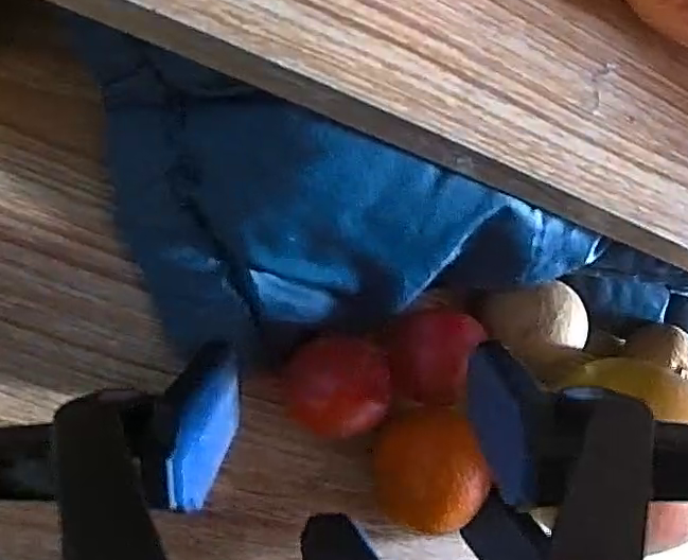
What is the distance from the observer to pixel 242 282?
168 millimetres

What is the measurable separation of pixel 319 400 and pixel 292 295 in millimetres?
24

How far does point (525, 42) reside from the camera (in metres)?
0.140

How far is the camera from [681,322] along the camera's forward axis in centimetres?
22.3

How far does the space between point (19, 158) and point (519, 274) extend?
11.4 cm

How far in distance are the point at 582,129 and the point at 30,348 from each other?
0.122 m

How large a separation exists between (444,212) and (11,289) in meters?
0.093

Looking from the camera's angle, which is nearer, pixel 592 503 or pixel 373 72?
pixel 592 503

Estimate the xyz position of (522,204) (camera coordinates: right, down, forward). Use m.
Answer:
(0.036, -0.015, 0.155)

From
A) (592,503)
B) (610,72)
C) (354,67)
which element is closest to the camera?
(592,503)

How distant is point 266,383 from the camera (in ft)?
0.599

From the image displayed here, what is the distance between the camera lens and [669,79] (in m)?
0.157

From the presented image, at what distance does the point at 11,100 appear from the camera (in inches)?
6.33

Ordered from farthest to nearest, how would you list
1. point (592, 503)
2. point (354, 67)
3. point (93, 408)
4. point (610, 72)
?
point (610, 72)
point (354, 67)
point (93, 408)
point (592, 503)

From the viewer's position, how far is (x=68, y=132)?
6.55 inches

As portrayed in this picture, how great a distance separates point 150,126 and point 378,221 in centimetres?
5.1

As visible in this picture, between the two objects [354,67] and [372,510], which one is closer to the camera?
[354,67]

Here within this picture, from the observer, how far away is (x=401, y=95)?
128 mm

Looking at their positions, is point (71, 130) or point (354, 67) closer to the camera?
point (354, 67)

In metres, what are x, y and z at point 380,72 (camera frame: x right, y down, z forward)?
(0.006, -0.034, 0.126)

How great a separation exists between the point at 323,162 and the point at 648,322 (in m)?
0.126

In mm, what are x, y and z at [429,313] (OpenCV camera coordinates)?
(20, 8, 187)

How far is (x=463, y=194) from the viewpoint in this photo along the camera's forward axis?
5.91 inches
